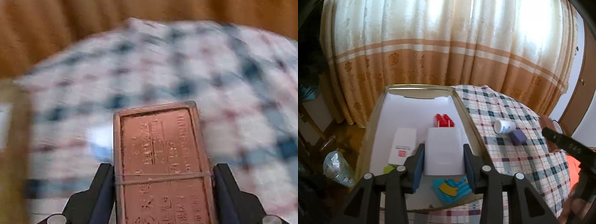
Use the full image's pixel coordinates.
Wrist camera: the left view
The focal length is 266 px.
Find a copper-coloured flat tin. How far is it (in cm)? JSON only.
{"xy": [165, 184], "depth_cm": 10.8}
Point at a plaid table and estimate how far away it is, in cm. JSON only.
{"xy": [289, 141], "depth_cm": 21.5}
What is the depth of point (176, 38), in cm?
37.0
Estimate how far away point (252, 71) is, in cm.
28.8
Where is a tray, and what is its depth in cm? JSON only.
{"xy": [16, 141], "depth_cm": 25.1}
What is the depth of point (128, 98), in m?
0.311
